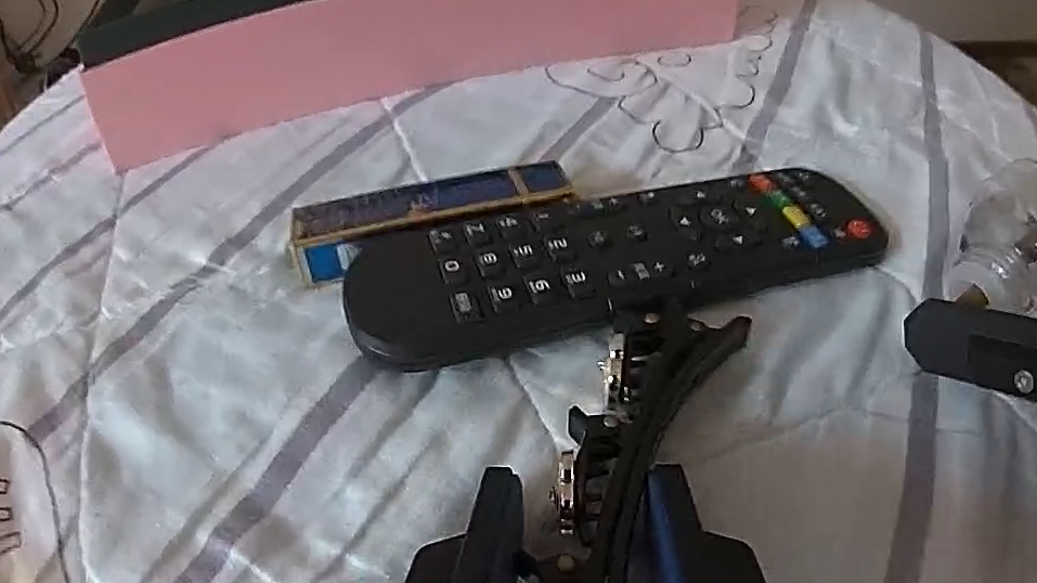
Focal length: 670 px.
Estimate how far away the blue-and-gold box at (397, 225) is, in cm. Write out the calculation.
True span ≈ 7.7 cm
Opposite edges: (292, 250), (571, 186)
Span in pixels = √((571 − 292)² + (250 − 186)²) = 286 px
Depth = focal length × true span ÷ span in pixels = 670 × 7.7 ÷ 286 = 18.0 cm
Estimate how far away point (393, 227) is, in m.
0.166
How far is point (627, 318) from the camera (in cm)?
14.7
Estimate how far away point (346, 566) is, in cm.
11.4
